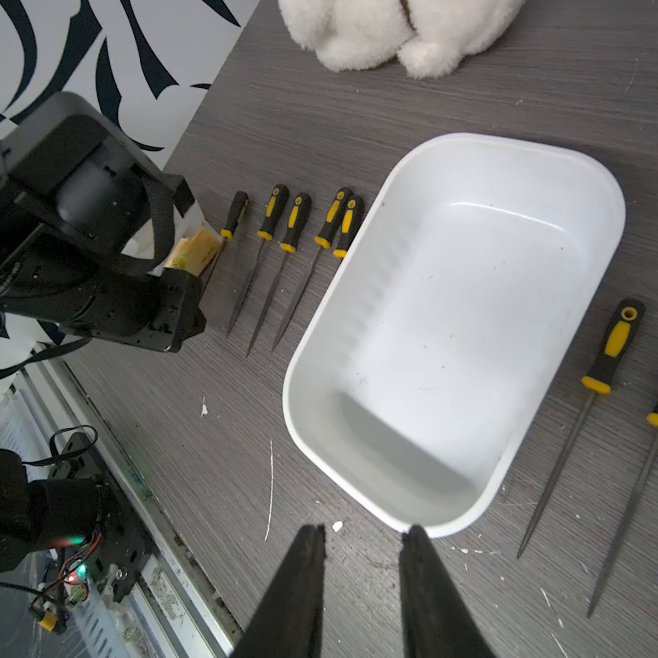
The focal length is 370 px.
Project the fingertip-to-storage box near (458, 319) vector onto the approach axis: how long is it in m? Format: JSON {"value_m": 0.206}
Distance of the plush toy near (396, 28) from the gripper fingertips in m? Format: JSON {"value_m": 0.406}
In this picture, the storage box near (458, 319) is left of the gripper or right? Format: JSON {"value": "right"}
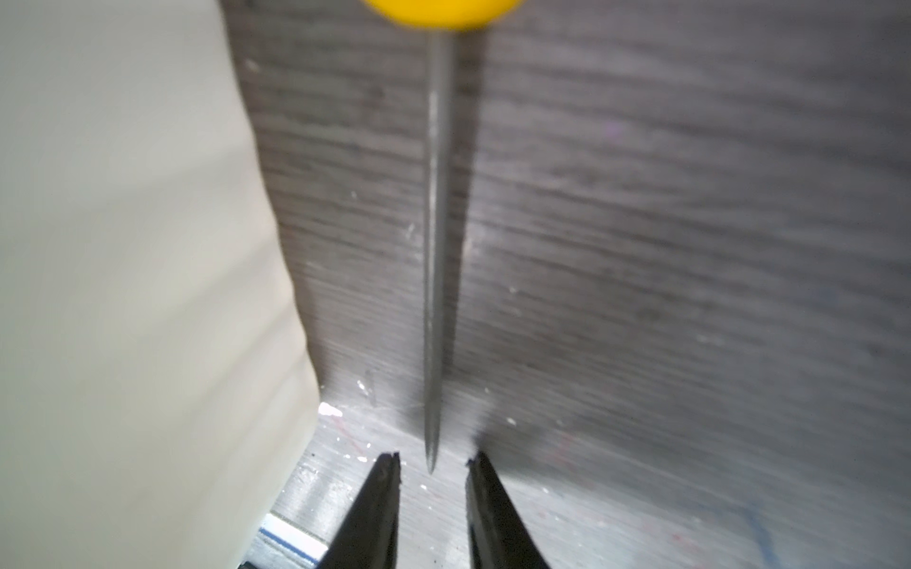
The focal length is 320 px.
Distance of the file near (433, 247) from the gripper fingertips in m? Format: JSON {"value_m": 0.069}
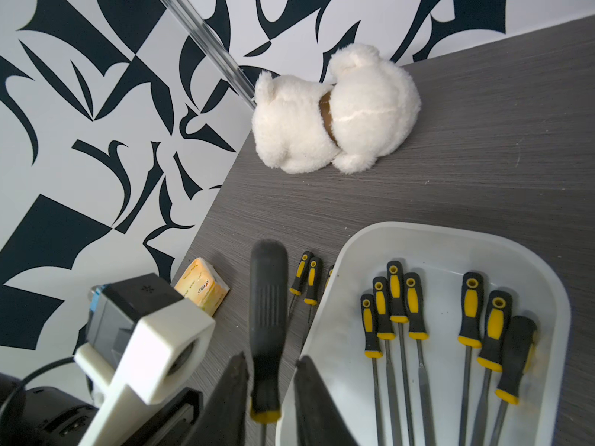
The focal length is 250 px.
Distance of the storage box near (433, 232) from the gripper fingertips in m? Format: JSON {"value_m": 0.197}
